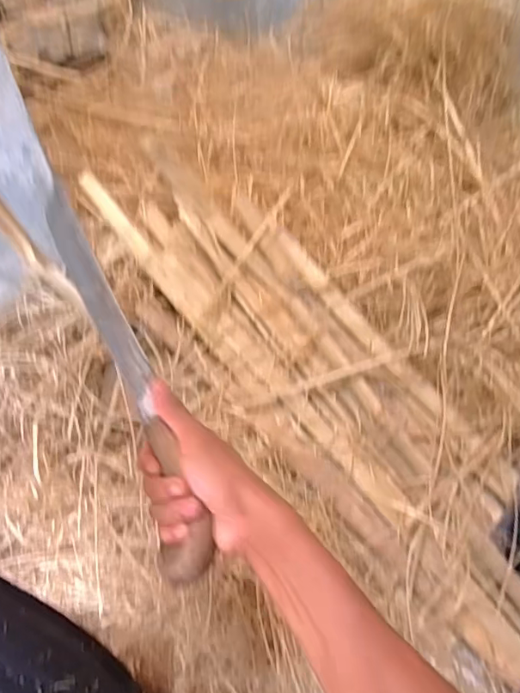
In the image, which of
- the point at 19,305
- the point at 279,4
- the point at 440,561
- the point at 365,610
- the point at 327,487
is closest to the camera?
the point at 365,610

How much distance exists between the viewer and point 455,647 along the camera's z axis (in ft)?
2.21

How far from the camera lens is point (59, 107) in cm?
132.4

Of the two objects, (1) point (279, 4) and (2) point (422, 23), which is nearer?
(2) point (422, 23)

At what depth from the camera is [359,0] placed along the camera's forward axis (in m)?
0.99

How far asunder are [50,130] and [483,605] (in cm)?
129.1

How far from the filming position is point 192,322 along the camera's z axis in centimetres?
81.9

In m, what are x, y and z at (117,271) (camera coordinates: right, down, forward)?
(-0.237, -0.118, 0.866)

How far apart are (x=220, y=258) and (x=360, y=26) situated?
1.654 feet

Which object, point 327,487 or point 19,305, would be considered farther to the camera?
point 19,305

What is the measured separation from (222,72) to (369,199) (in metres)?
0.61

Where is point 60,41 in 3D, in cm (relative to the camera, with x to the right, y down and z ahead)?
(-53.7, -79.7, 146.7)

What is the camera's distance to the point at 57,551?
0.71 metres

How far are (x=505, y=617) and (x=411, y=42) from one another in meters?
0.87

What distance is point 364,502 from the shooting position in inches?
28.26

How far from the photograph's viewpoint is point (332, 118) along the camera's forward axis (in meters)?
0.95

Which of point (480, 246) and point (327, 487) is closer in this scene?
point (327, 487)

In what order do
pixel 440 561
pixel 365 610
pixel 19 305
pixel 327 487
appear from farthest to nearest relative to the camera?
pixel 19 305, pixel 327 487, pixel 440 561, pixel 365 610

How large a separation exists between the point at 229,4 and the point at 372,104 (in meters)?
0.65

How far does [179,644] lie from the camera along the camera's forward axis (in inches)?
25.06

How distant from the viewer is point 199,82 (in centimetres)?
128.0

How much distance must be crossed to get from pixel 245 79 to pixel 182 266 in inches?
23.13

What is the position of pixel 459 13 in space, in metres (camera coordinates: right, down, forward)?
(0.305, -0.511, 0.932)
